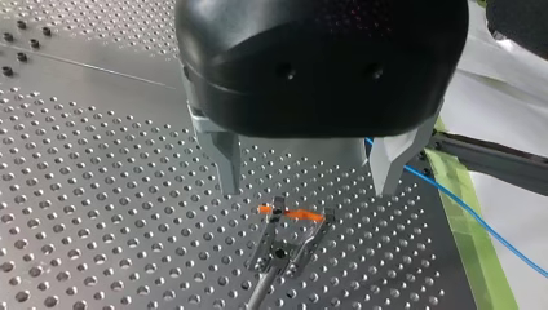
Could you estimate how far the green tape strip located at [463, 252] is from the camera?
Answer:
42.6 cm
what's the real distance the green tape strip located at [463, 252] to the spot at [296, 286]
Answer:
20.0 cm
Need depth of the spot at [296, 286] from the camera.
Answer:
34.7 cm
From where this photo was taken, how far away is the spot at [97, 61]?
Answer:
47.8 cm
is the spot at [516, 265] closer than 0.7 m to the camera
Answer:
Yes
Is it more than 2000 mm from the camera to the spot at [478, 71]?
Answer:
No
